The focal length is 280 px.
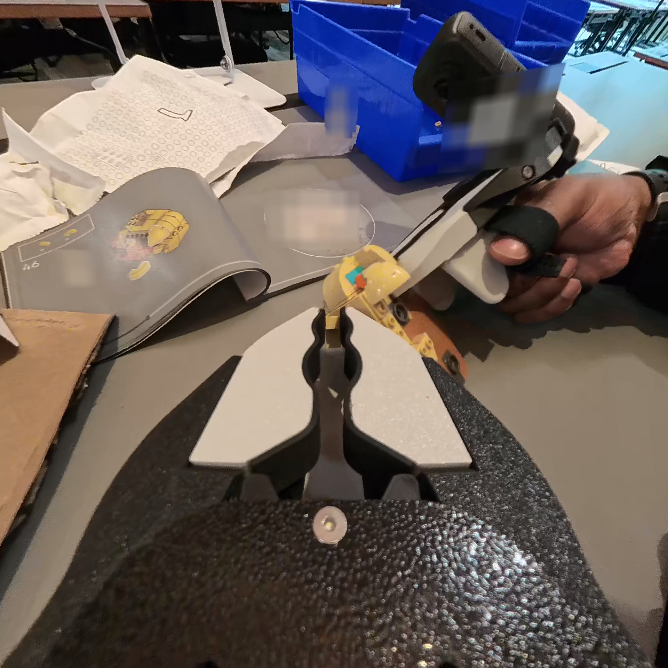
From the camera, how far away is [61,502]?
0.439 ft

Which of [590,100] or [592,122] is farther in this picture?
[590,100]

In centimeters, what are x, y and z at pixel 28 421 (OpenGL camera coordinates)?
(-15.9, -4.6, -14.6)

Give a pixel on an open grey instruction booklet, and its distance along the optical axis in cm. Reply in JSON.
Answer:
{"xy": [144, 235], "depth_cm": 19.8}

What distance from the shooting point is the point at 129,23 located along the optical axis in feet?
4.224

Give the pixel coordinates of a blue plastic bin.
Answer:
(361, 90)

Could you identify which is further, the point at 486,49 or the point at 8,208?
the point at 8,208

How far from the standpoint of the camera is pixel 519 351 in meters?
0.220

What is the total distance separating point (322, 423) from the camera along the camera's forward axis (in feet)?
0.558

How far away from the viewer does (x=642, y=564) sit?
0.150 meters

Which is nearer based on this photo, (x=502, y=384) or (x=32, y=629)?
(x=32, y=629)

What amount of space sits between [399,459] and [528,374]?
7.67 inches

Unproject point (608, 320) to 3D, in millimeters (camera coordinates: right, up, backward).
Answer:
(247, 12, -252)

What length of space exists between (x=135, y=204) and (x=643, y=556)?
38.8 centimetres

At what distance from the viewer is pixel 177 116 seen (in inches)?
11.13

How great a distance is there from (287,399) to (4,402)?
0.180 meters

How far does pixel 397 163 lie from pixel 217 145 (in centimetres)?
19.5

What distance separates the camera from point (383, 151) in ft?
1.106

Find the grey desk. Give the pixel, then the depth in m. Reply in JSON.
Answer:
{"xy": [542, 415], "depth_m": 0.192}

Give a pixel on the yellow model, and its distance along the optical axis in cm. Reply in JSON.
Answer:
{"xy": [365, 281], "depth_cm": 14.3}

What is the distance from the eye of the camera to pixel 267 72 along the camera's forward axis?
497mm
